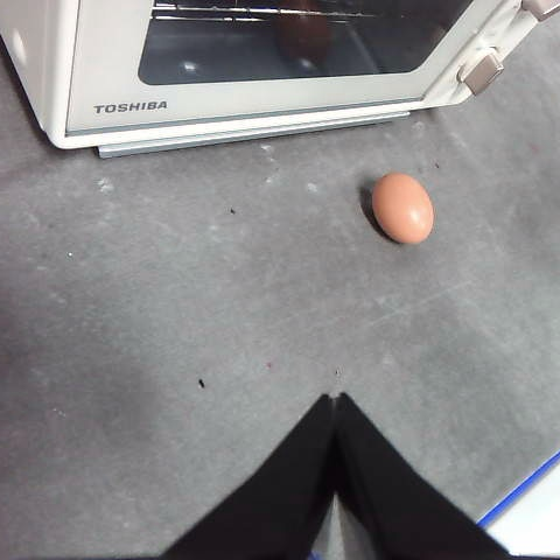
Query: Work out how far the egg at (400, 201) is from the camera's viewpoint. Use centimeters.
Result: 39.8cm.
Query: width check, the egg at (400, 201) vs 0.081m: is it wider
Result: No.
